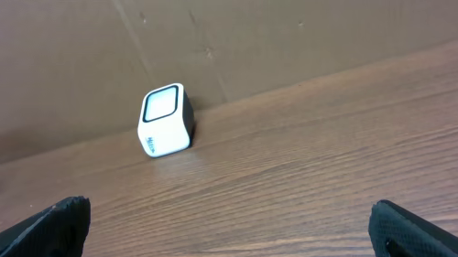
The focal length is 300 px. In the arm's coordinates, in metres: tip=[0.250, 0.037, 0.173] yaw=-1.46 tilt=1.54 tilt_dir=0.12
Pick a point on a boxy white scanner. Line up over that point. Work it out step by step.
Boxy white scanner: at (168, 119)
Where the gripper would land: below the picture
Offset right in the picture ≈ -0.167 m
Offset up in the picture ≈ 0.390 m
Picture right, in the arm's axes = (cos(yaw), sin(yaw)) = (cos(-1.46), sin(-1.46)) = (0.111, -0.994)
Picture up, in the arm's axes = (-sin(yaw), cos(yaw)) = (0.994, 0.111)
Move = offset right × picture right + offset up × picture up = -0.167 × (0.111, -0.994) + 0.390 × (0.994, 0.111) = (0.369, 0.209) m
Goal = tip + move = (0.250, 0.037) + (0.369, 0.209) = (0.619, 0.246) m
Distance to move = √(0.369² + 0.209²) = 0.424 m
Lined up before moving (within 0.02 m)? 0.424 ≥ 0.02, so no
